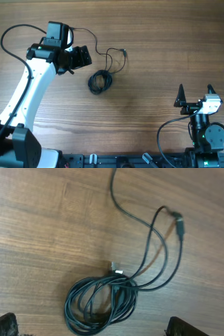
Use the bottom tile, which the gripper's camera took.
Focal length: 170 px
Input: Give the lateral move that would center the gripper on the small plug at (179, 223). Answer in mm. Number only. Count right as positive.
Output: +141
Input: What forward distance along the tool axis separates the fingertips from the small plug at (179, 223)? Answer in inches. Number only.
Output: 8.4
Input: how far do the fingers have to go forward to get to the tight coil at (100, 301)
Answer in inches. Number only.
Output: 5.5
